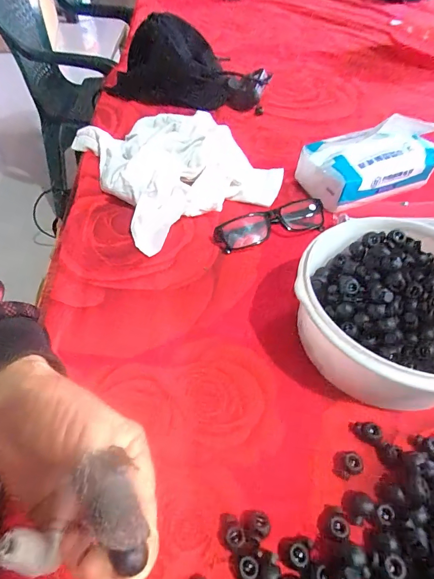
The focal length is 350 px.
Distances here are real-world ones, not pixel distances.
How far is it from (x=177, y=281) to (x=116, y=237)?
3.73 inches

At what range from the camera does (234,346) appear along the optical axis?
322 millimetres

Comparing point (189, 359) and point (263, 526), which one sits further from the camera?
point (189, 359)

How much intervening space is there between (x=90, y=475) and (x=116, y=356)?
144 millimetres

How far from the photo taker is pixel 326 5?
129.7cm

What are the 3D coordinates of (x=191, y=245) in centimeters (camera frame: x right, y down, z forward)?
(-3.0, -5.1, 40.4)

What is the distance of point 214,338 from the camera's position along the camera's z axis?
328mm

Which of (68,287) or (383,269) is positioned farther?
(68,287)

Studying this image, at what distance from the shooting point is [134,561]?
15.4cm

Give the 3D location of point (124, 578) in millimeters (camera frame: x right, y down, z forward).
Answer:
(-40, 125, 153)

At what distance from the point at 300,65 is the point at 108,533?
36.35 inches

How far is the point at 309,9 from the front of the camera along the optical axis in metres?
1.240

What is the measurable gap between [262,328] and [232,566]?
183 millimetres

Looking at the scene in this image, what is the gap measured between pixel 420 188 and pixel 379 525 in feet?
1.387

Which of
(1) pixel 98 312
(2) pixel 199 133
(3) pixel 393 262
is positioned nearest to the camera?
(3) pixel 393 262

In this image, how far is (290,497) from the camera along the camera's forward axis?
245 mm

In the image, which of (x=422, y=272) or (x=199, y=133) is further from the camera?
(x=199, y=133)

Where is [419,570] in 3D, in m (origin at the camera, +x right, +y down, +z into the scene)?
(0.117, 0.163, 0.205)

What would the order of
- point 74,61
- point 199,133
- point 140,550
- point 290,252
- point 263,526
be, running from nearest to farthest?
1. point 140,550
2. point 263,526
3. point 290,252
4. point 199,133
5. point 74,61

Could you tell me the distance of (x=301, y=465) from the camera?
0.849 feet

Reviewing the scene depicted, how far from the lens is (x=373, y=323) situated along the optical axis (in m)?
0.292

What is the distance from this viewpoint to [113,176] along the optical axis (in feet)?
1.452

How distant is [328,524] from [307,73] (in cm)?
85.3
